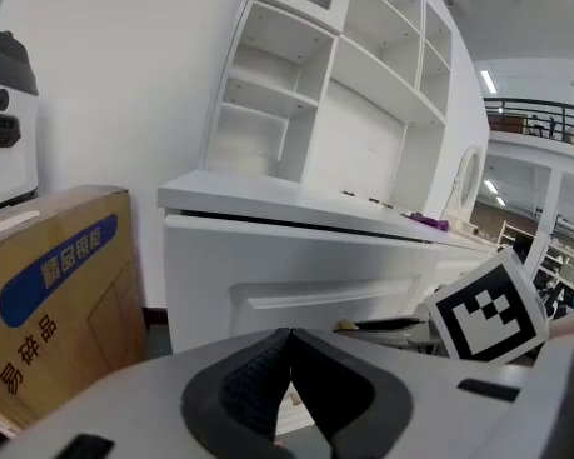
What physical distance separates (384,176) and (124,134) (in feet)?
3.85

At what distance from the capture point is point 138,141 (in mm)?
503

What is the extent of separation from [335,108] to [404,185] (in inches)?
21.41

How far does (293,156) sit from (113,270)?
64.0 cm

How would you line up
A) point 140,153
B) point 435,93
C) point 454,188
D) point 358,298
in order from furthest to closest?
point 454,188 → point 435,93 → point 140,153 → point 358,298

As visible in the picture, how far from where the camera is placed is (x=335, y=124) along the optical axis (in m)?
0.76

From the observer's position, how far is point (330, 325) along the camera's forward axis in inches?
8.45

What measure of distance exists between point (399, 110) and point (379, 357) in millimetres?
1078

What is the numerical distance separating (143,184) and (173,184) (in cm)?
58.3

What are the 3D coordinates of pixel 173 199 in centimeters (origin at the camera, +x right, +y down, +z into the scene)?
(-8.2, -2.2, 12.4)

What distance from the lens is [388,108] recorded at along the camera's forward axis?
2.574 feet

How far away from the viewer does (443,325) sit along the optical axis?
0.09 meters

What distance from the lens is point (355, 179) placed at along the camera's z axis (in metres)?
0.89

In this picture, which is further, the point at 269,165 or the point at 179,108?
the point at 269,165

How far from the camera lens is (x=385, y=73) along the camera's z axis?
52.7cm

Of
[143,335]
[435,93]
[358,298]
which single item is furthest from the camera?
[435,93]

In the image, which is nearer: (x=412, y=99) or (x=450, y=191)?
(x=412, y=99)

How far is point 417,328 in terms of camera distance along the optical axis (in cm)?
13.0

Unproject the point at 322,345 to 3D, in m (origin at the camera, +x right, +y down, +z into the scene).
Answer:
(0.017, 0.057, 0.082)

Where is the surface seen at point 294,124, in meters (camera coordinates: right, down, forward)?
(0.026, -0.367, 0.615)

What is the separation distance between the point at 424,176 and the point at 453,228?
2.655ft

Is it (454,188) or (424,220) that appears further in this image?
(454,188)

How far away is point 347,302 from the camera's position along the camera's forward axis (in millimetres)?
210
